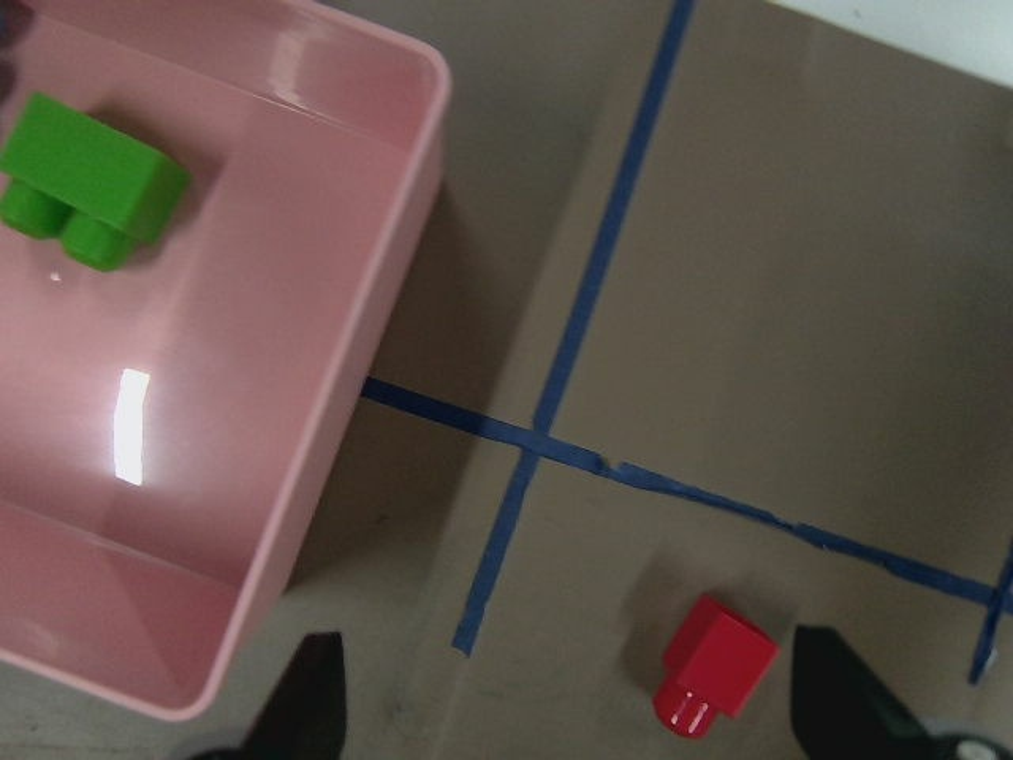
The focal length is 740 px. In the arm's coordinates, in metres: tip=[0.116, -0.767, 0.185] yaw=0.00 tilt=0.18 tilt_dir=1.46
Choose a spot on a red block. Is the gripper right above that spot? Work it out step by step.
Red block: at (716, 665)
Spot straight below the gripper: (529, 529)
Offset right in the picture ≈ 0.078 m
Offset up in the picture ≈ -0.057 m
Picture right, in the arm's axes = (cos(yaw), sin(yaw)) = (cos(0.00), sin(0.00)) = (1.000, 0.000)
Picture up, in the arm's axes = (-sin(yaw), cos(yaw)) = (0.000, 1.000)
Move = offset right * picture right + offset up * picture up = 0.078 * (1.000, 0.000) + (-0.057) * (0.000, 1.000) = (0.078, -0.057) m
Goal = tip + move = (0.116, -0.767) + (0.078, -0.057) = (0.194, -0.824) m
Length of the move = sqrt(0.078^2 + (-0.057)^2) = 0.097 m
Lined up (within 0.02 m)? 0.097 >= 0.02, so no
